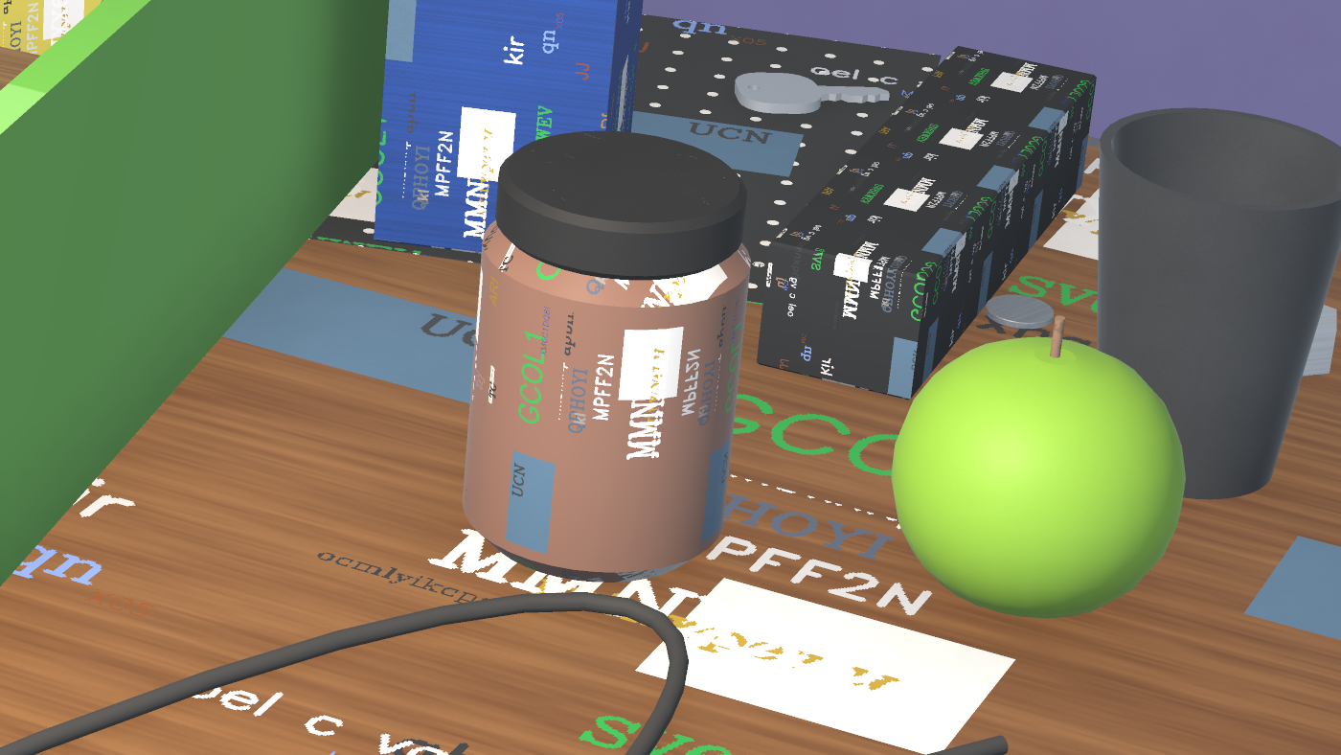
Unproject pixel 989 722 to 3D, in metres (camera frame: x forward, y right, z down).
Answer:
(1.038, 0.075, 0.081)

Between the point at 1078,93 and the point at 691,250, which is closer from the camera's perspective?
the point at 691,250

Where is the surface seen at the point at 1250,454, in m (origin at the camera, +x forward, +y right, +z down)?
(1.153, 0.152, 0.020)

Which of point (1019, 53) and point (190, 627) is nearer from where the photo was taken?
point (190, 627)

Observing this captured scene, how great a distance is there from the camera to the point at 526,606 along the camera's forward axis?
3.491ft

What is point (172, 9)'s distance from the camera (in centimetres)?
110.0

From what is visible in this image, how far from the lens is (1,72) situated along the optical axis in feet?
3.967

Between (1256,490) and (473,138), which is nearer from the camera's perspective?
(1256,490)

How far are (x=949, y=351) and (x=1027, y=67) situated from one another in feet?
0.449

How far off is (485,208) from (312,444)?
136 mm

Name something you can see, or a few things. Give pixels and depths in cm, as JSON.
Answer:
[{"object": "key", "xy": [796, 93], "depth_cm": 138.4}, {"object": "coin", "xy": [1019, 311], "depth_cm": 125.1}]

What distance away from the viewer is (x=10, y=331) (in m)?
1.028

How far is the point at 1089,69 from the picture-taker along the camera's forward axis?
1722 mm

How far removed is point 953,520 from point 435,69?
0.830 ft

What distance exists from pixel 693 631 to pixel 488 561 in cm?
5.8

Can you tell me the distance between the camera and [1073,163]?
1.326 metres

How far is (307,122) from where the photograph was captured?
4.050 feet

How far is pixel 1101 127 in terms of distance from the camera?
68.07 inches
